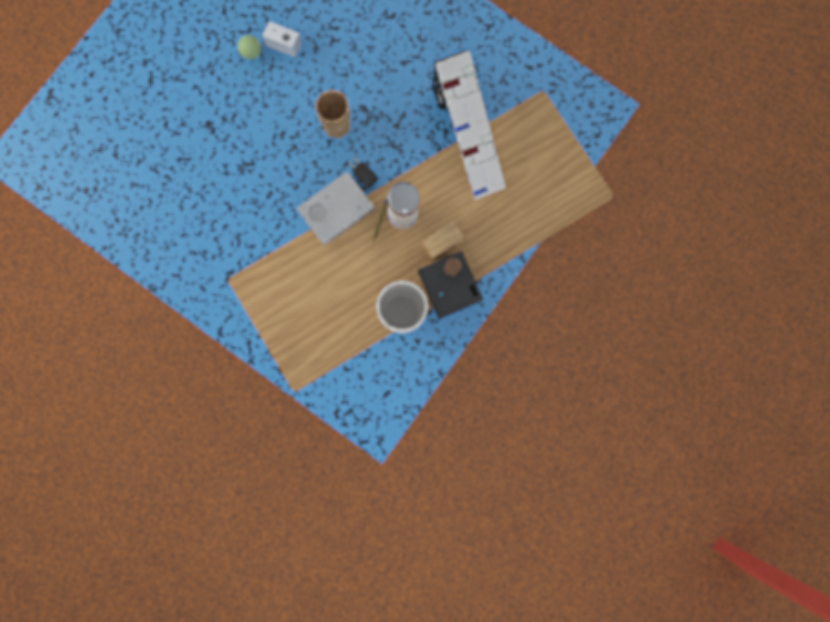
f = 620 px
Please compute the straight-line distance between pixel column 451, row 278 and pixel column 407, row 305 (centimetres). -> 9.6cm
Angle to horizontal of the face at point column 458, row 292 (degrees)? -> 1°
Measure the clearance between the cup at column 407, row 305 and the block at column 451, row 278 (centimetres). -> 2.0cm
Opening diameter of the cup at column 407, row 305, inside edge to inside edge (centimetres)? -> 7.6cm
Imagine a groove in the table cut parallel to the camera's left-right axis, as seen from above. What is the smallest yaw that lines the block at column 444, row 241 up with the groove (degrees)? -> 31°
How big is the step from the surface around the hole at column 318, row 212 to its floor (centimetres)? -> 1.1cm
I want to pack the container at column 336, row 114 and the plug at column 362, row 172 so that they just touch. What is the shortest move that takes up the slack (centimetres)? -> 4.9cm
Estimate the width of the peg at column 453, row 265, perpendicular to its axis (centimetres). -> 2.7cm
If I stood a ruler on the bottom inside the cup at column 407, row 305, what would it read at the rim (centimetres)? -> 12.8cm
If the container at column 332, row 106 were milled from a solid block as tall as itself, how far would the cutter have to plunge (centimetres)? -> 8.6cm
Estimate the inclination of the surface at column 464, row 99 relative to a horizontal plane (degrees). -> 30°
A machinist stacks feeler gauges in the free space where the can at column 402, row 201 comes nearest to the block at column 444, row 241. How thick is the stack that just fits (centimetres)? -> 3.6cm
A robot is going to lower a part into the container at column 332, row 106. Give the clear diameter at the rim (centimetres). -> 5.3cm
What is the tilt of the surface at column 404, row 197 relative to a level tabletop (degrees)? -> 1°
